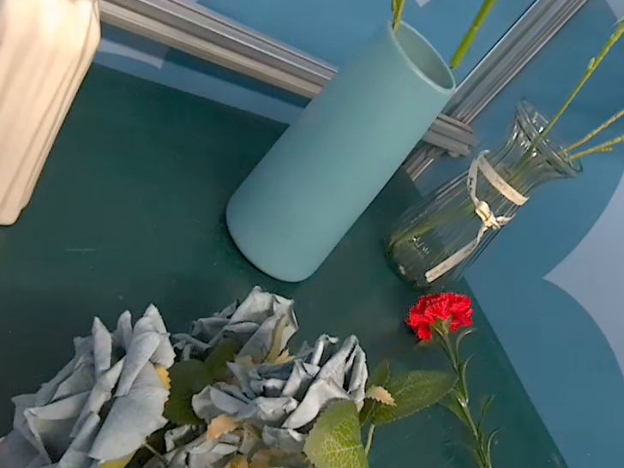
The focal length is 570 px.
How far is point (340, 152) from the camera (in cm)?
43.1
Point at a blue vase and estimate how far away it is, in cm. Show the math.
Location: (305, 193)
Edges: (251, 261), (428, 42)
Size in pixels = √((428 − 251)² + (261 − 42)²) = 282 px
Actual size ≈ 21.5 cm
Distance from the camera = focal length × actual size / size in pixels = 570 × 21.5 / 282 = 43.5 cm
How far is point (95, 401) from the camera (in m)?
0.225
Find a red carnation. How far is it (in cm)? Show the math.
Location: (442, 307)
Edges: (407, 324), (470, 303)
Size in pixels = √((470 − 407)² + (324 − 303)²) = 66 px
Actual size ≈ 6.8 cm
Distance from the camera = focal length × actual size / size in pixels = 570 × 6.8 / 66 = 58.7 cm
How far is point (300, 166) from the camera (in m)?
0.444
